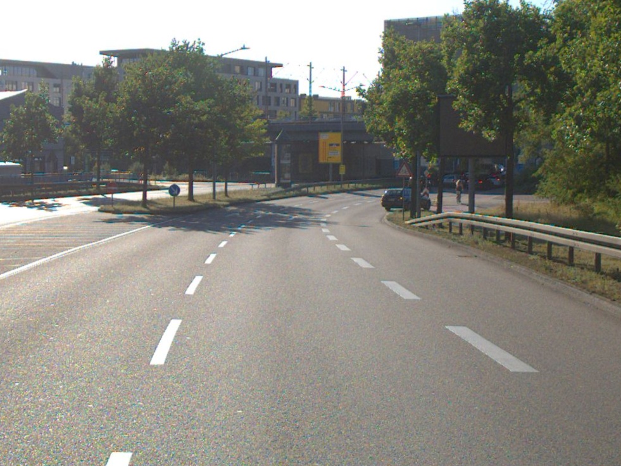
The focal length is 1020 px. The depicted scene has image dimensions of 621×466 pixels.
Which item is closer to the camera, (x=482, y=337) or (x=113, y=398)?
(x=113, y=398)

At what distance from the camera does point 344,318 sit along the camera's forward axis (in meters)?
12.6

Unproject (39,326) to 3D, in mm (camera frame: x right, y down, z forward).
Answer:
(-2985, 983, 11202)

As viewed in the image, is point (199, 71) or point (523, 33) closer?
point (523, 33)

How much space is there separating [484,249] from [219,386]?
18714 mm

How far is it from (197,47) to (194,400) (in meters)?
58.6

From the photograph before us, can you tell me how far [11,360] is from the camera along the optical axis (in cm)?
893

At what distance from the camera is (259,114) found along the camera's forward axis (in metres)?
74.9

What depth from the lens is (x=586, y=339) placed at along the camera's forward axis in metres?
11.3

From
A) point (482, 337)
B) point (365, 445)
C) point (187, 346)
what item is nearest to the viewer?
point (365, 445)

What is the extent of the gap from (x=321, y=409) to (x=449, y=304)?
296 inches

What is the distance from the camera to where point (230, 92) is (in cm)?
6591

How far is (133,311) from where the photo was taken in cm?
1261

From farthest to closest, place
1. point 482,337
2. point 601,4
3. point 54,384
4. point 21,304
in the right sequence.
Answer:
point 601,4
point 21,304
point 482,337
point 54,384

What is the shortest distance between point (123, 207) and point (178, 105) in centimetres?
569

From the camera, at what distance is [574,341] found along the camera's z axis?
36.2 ft

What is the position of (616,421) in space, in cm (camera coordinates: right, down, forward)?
(210, 123, 714)

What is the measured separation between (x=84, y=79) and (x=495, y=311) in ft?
225

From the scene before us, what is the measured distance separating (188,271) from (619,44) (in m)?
8.26

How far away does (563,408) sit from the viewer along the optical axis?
7.52 meters

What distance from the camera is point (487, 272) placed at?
20324 mm

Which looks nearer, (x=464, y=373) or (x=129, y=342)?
(x=464, y=373)

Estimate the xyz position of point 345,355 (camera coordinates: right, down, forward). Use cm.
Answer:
(33, 109, 964)
